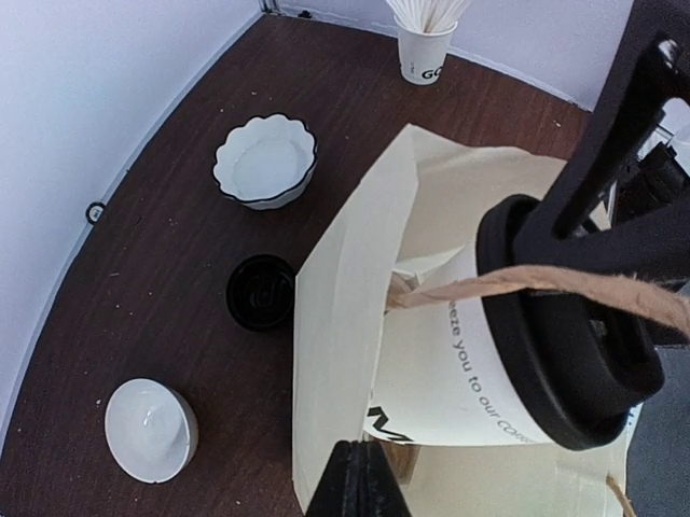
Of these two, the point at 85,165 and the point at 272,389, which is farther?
the point at 85,165

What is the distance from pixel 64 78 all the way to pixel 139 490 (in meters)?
0.566

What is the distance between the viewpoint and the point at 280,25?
586 millimetres

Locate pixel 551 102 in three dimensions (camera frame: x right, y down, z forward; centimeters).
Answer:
(32.4, -27.4, 49.5)

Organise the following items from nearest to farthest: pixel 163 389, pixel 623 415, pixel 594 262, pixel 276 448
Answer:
1. pixel 594 262
2. pixel 623 415
3. pixel 163 389
4. pixel 276 448

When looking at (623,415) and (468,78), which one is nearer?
(623,415)

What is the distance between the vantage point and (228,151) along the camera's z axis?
45.5 centimetres

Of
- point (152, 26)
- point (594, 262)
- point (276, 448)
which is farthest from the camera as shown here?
point (152, 26)

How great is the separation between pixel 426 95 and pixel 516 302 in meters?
0.509

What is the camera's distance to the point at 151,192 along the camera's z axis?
48.3cm

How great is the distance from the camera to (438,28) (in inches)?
16.43

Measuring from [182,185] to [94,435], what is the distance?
38.3cm

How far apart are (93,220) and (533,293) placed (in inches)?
24.82

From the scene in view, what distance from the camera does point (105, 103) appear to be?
16.96 inches

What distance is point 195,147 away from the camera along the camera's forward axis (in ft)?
1.649

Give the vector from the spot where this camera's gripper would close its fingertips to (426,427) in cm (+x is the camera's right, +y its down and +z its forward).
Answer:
(2.6, 0.6, 3.2)

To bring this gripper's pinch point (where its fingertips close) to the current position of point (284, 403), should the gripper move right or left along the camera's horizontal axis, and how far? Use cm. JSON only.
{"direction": "left", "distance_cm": 8.0}

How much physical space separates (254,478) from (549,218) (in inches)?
16.07

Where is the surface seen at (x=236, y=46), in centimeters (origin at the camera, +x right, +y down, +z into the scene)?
(-22.3, -42.2, 57.5)

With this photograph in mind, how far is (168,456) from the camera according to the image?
1.134 ft

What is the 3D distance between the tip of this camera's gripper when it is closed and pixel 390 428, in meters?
0.056

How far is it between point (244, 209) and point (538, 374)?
441mm

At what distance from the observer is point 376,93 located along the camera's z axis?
0.511 meters

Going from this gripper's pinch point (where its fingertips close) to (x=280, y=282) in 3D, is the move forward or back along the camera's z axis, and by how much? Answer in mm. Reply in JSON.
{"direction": "forward", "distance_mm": 321}

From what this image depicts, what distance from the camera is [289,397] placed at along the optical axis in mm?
386

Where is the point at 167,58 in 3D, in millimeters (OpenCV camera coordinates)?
(-322, -363, 497)

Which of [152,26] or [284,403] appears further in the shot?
[152,26]
